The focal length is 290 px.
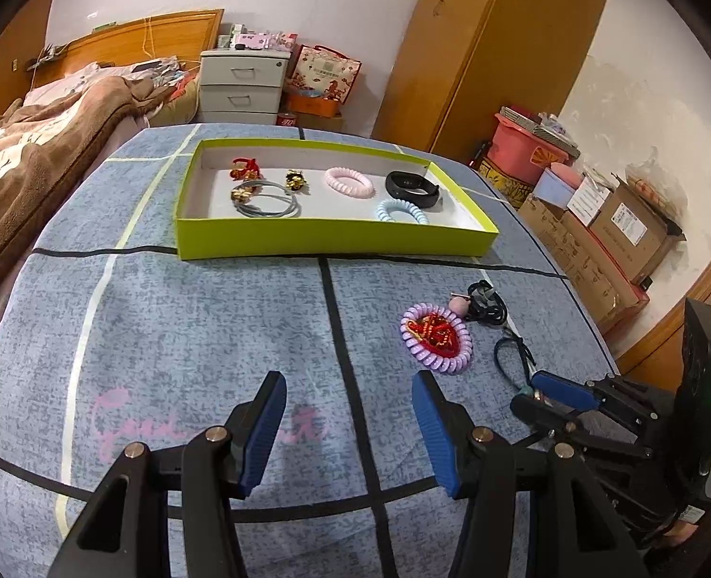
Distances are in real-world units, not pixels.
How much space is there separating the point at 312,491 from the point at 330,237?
0.514ft

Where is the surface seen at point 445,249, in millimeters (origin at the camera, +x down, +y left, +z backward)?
(-35, -80, -250)

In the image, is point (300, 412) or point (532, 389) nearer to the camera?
point (300, 412)

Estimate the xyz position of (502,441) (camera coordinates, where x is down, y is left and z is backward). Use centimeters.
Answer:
(4.5, -4.4, -7.0)

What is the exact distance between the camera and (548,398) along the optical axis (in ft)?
0.570

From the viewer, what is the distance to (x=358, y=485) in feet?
0.368

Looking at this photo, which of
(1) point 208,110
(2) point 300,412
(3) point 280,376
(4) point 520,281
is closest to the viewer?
(3) point 280,376

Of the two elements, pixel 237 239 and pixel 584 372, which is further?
pixel 584 372

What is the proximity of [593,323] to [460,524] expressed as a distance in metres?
0.315

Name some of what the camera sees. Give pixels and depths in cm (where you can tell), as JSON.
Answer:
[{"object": "red cord", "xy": [436, 337]}, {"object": "pink coil band", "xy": [350, 182]}, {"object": "green tray", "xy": [333, 235], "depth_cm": 19.9}, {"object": "black wristband", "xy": [412, 189]}]

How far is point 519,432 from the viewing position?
0.154 m

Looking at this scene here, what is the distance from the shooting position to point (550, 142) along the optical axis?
82.3 centimetres

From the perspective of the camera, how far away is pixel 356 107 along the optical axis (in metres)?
1.593

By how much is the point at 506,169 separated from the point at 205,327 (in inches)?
46.57

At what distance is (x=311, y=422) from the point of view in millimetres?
129

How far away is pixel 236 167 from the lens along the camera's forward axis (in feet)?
0.828

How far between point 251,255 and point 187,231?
4.8 centimetres

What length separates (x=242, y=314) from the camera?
16.0 centimetres
